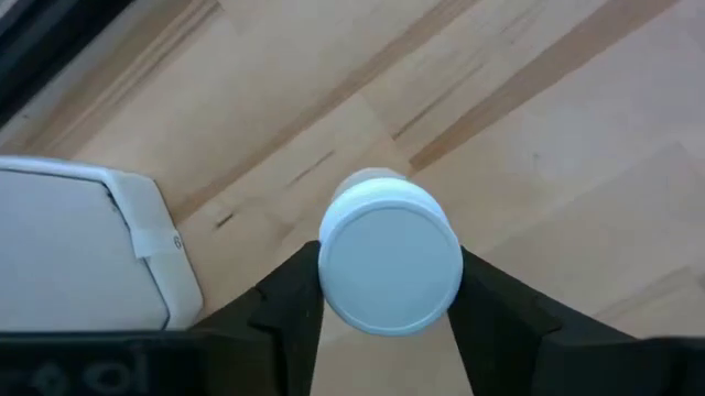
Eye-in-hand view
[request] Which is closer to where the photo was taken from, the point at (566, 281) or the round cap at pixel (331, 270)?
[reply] The round cap at pixel (331, 270).
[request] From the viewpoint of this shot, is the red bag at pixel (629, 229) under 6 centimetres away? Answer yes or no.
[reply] Not in frame.
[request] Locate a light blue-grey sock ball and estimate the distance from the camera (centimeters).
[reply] No light blue-grey sock ball visible.
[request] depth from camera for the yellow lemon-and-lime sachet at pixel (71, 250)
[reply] Not visible.
